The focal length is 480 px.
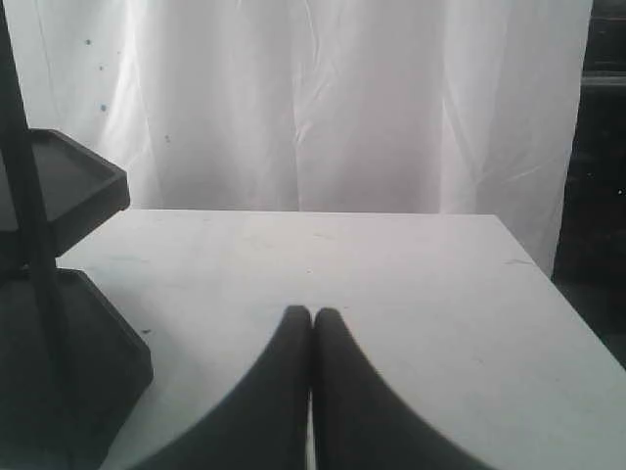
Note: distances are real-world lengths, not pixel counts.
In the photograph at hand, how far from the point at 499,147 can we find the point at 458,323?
354 mm

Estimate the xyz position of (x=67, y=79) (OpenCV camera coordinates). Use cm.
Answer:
(-38.3, -21.3, 76.5)

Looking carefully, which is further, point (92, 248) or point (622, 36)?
point (622, 36)

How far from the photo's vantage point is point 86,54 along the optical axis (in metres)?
0.748

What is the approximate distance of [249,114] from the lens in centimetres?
75.4

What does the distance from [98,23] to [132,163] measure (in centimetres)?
21.4

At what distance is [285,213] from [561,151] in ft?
1.372

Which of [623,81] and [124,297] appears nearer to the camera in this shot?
[124,297]

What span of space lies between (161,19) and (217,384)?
1.792 ft

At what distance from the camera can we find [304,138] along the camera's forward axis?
76.2cm

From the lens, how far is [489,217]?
0.686 m

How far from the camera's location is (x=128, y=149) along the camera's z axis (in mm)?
794

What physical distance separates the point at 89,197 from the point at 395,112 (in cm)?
52.6

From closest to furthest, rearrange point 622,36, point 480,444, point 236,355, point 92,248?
point 480,444 → point 236,355 → point 92,248 → point 622,36

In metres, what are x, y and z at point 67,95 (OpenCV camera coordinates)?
(-0.388, -0.190, 0.774)

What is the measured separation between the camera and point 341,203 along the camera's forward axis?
79.2cm

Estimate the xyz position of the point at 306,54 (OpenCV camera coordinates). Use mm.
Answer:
(-8, -239, 719)

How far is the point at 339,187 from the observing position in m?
0.786

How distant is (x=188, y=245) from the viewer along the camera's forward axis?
2.155 feet

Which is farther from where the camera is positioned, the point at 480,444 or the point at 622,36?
the point at 622,36

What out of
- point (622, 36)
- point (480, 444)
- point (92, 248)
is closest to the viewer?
point (480, 444)

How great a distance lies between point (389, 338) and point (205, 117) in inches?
18.70

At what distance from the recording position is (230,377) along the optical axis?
40.9 cm
